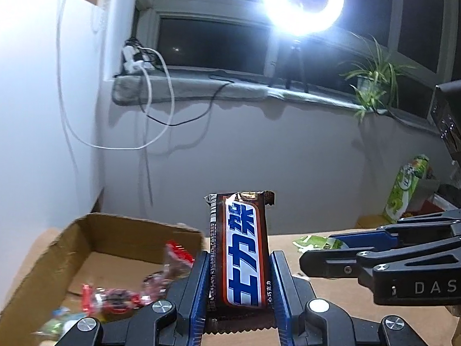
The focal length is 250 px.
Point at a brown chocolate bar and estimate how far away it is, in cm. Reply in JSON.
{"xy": [239, 305], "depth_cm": 9.9}
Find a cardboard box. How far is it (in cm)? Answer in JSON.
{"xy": [109, 251], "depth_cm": 29.7}
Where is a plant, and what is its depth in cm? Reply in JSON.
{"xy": [381, 73], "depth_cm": 68.9}
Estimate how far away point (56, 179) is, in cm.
38.3
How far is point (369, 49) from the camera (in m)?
1.287
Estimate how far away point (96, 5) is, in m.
0.420
